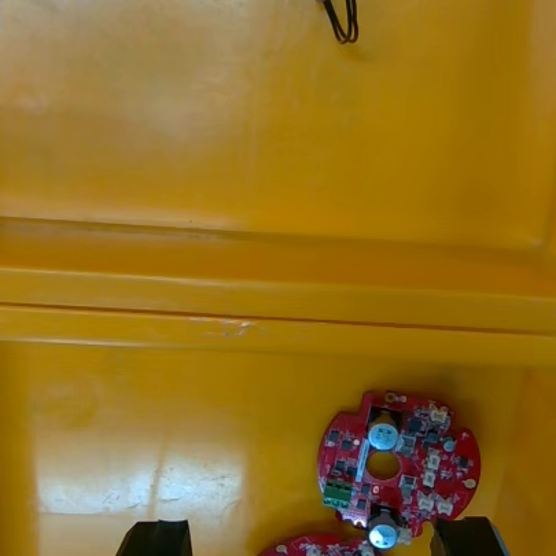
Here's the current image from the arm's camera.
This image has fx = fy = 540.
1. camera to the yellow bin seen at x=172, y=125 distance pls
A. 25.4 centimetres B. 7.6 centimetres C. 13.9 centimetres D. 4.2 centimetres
A
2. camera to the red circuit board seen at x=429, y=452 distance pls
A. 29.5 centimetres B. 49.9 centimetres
A
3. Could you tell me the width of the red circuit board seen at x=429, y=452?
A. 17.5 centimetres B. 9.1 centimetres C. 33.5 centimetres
B
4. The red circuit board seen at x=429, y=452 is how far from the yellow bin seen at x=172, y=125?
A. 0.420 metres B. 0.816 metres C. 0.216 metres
C
